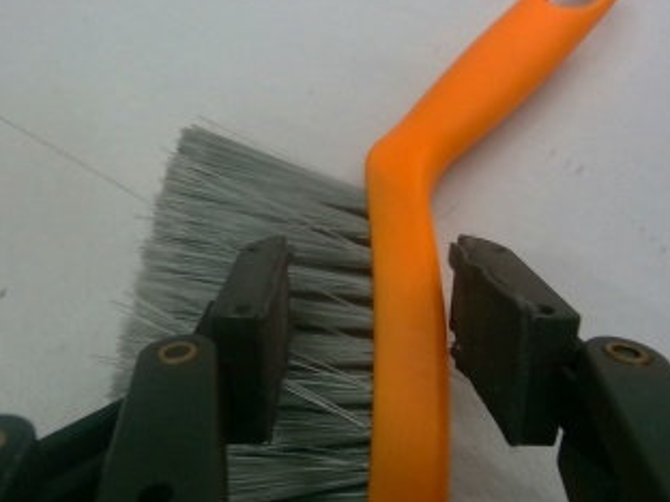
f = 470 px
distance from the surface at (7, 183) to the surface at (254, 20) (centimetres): 10.7
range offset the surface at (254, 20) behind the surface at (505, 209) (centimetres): 4.3
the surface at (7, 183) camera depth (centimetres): 16.0
